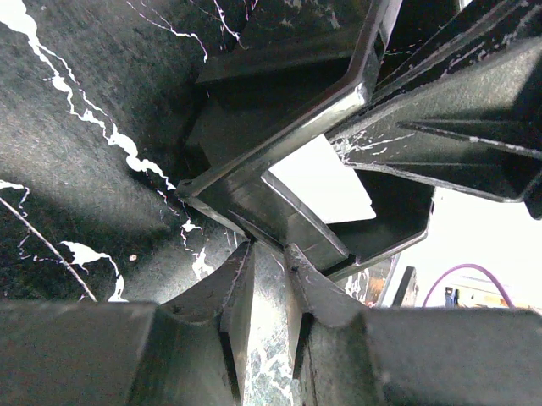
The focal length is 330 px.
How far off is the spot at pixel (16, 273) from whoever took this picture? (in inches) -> 3.8in
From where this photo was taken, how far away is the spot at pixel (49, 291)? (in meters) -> 0.105m
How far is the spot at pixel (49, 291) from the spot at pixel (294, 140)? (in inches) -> 3.6in
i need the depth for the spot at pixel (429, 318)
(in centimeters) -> 3.3cm
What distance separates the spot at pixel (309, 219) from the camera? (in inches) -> 5.5in
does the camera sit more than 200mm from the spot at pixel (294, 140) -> no
